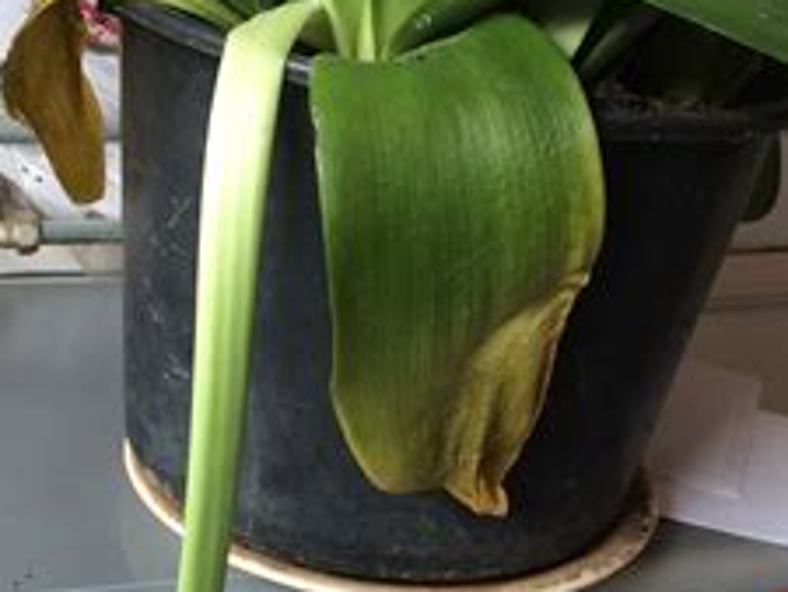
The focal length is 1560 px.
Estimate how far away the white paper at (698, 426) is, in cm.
72.0
